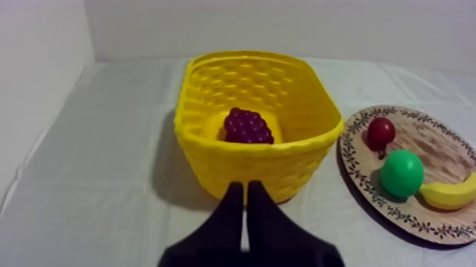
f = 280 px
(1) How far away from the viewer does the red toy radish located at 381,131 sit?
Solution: 0.402 m
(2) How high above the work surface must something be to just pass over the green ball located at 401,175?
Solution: 0.061 m
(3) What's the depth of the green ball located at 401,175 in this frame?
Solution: 0.317 m
